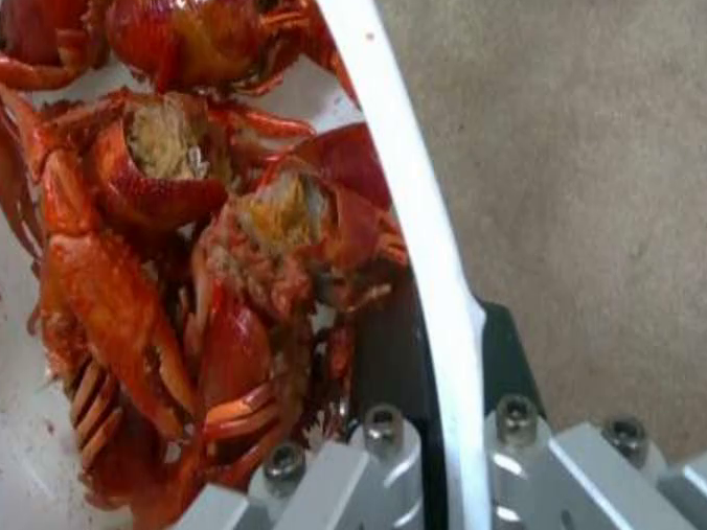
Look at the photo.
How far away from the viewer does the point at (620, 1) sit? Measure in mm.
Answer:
It's about 661 mm away.
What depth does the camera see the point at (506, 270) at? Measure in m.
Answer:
It's about 0.733 m away.
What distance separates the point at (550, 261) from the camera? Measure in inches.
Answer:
Somewhere near 28.0 in.
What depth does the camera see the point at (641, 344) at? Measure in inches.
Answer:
Looks like 26.5 in.
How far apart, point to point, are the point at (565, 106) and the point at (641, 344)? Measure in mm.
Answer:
approx 268 mm
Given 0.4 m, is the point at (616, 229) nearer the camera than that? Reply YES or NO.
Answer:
NO
